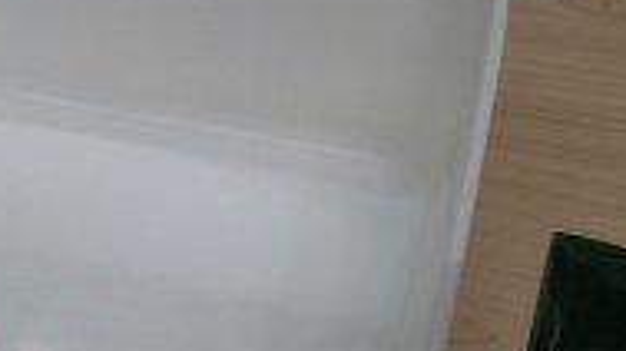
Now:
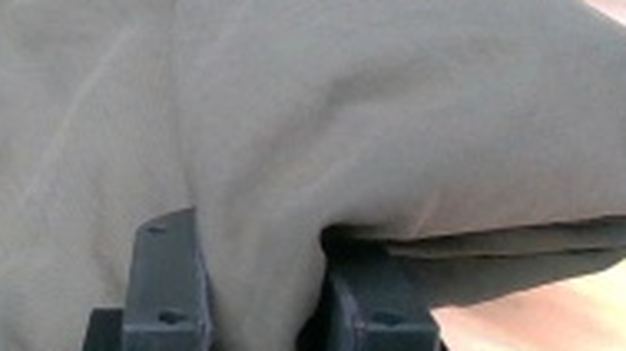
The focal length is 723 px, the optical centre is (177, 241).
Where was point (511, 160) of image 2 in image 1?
out of view
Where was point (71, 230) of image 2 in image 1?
out of view
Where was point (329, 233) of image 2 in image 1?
out of view
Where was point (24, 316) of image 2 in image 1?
out of view
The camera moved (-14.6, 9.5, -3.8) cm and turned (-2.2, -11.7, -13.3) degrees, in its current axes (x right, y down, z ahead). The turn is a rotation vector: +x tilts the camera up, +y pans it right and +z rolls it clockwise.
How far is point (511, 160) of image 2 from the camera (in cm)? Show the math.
Match in image 1: out of view, so can't triangulate
Estimated depth: about 8.8 cm
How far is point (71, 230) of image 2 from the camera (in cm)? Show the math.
Match in image 1: out of view, so can't triangulate
Estimated depth: about 14.6 cm
